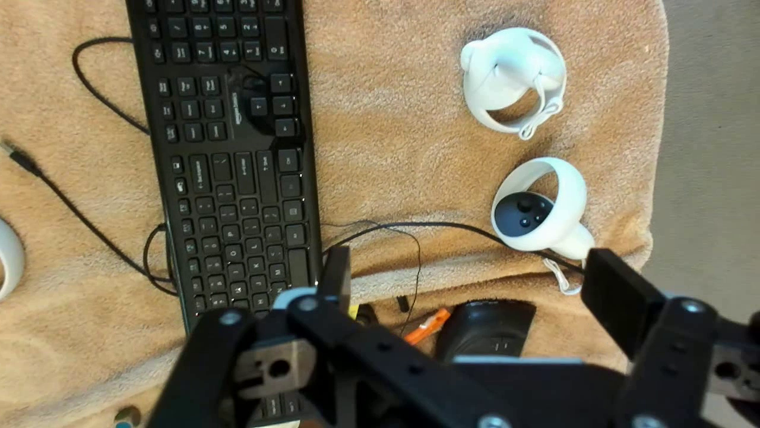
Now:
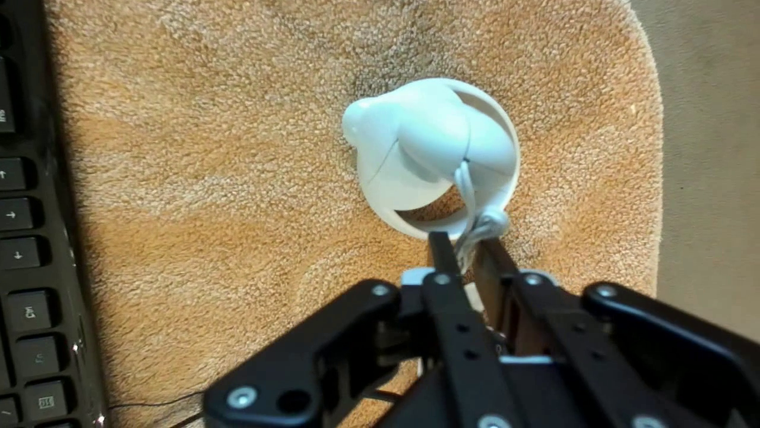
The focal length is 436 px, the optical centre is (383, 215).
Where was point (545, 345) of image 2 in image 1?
on the gripper
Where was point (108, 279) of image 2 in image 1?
[318, 148]
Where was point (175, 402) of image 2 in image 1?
[347, 226]
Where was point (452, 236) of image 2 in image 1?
[519, 130]
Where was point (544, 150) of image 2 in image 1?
[583, 76]
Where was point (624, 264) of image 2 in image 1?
[632, 156]
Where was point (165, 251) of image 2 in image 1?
[349, 133]
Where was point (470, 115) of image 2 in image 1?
[542, 51]
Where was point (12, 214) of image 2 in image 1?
[283, 105]
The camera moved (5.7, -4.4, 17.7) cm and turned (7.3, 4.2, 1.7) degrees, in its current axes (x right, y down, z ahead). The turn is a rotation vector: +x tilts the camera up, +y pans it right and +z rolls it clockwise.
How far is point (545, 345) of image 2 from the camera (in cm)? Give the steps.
In image 1: it moves with the camera, so can't triangulate
Depth ≈ 9.7 cm
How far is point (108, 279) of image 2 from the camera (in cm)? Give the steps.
In image 1: (318, 148)
Lens distortion: small
With the camera's turn undone = (318, 148) rotated by (-7.3, -4.2, -1.7) degrees = (285, 206)
Disparity in x = 285 - 108 = 177 px
Pixels from centre = 285 - 383 = -98 px
Depth = (focal length × move right - pixels from centre × move ahead) / disparity = (436 × 5.7 - (-98) × 17.7) / 177 = (2485.2 - (-1734.6)) / 177 = 4219.8 / 177 = 23.8 cm
